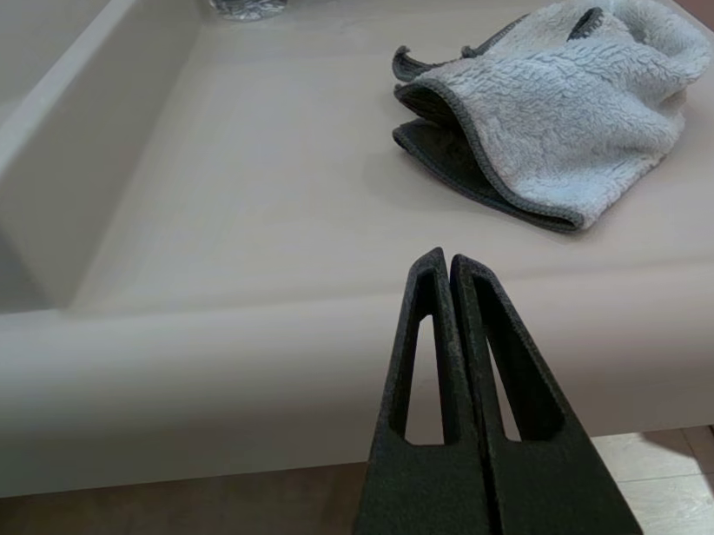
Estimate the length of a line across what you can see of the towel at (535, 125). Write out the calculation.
Physical size ≈ 13.4 cm
Edges: (418, 159), (694, 81)
Size in pixels = √((694 − 418)² + (159 − 81)²) = 287 px
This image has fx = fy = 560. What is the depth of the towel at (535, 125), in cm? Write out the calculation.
Distance from the camera = focal length × physical size / size in pixels = 560 × 13.4 / 287 = 26.1 cm
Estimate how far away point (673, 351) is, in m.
0.211
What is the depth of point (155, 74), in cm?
33.6
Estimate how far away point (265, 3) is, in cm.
43.8
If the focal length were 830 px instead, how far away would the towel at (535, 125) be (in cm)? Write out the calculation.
Distance from the camera = focal length × physical size / size in pixels = 830 × 13.4 / 287 = 38.8 cm
